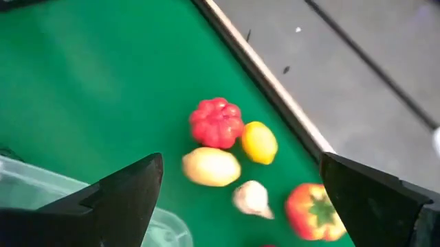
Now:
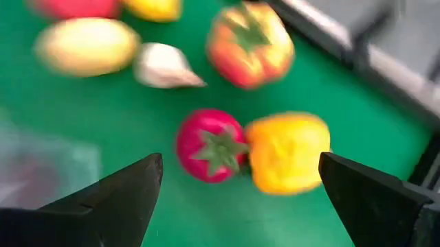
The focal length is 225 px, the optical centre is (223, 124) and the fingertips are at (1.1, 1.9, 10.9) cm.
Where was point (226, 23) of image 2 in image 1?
[309, 195]
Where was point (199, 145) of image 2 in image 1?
out of view
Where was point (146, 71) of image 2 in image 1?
[242, 201]
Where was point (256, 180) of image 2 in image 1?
out of view
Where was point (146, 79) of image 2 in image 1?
[238, 205]
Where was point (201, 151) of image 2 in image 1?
out of view
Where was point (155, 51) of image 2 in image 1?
[252, 189]
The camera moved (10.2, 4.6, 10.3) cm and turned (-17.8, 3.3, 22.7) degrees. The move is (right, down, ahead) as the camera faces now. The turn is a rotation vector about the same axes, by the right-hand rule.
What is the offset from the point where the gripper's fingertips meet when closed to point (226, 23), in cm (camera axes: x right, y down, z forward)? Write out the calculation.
Same point in image 1: (309, 195)
Lens distortion: small
Without the rotation = (309, 195) rotated by (17.8, -3.3, -22.7) degrees = (299, 90)
Parallax in x = 299 - 226 = 73 px
Pixels from centre = 299 - 223 = 76 px
Depth = (focal length * move right - pixels from centre * move ahead) / parallax = (225 * 10.2 - 76 * 10.3) / 73 = (2295 - 782.8) / 73 = 1512.2 / 73 = 20.7 cm
Right of the camera = (x - centre x) * depth / focal length = (226 - 223) * 20.7 / 225 = 0.3 cm
Down from the camera = (y - centre y) * depth / focal length = (23 - 124) * 20.7 / 225 = -9.3 cm
Offset = (right, down, depth) - fingertips = (0.3, -9.3, 20.7) - (1.1, 1.9, 10.9) = (-0.8, -11.2, 9.8) cm
Between the fingers? no
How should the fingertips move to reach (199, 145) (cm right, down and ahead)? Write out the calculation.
Same point in image 1: out of view, so can't triangulate
Depth by eye: about 19.5 cm
Right of the camera = (x - centre x) * depth / focal length = (199 - 223) * 19.5 / 225 = -2.1 cm
Down from the camera = (y - centre y) * depth / focal length = (145 - 124) * 19.5 / 225 = 1.8 cm
Offset = (right, down, depth) - fingertips = (-2.1, 1.8, 19.5) - (1.1, 1.9, 10.9) = (-3.2, -0.1, 8.6) cm
Between the fingers? no
